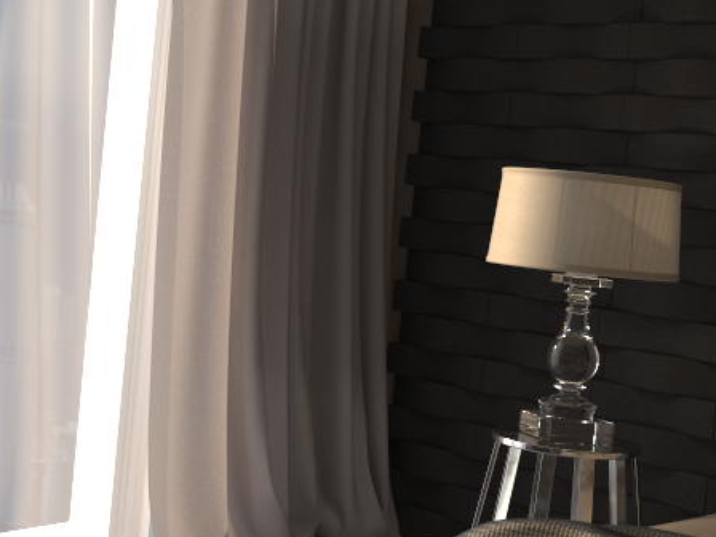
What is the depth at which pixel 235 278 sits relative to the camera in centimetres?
396

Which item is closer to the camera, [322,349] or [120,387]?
[120,387]

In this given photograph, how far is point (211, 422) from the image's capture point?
388cm

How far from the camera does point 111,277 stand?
3705mm

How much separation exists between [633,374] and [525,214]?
0.81 m

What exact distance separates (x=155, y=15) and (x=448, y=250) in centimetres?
118

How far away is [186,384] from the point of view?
153 inches

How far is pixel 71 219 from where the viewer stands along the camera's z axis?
3.53m

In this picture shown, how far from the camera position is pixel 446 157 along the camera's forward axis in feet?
14.3

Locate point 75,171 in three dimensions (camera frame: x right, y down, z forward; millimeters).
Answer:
(-693, -238, 3519)

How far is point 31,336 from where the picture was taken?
3.45 meters

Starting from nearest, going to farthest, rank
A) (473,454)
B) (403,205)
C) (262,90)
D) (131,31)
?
(131,31) → (262,90) → (473,454) → (403,205)

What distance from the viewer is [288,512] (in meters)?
4.18

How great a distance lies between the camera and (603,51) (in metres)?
3.93

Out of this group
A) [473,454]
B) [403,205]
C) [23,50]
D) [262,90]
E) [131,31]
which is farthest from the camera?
[403,205]

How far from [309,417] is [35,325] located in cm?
97

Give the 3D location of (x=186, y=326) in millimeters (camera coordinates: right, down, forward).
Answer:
(-467, 160, 3873)

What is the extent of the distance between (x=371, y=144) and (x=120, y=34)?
104 cm

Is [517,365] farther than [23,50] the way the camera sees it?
Yes

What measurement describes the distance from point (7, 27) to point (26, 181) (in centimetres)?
36

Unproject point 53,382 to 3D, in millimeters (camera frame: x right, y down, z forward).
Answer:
(-762, 287, 3576)

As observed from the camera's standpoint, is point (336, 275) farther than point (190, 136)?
Yes

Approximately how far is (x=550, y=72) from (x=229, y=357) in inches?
48.5
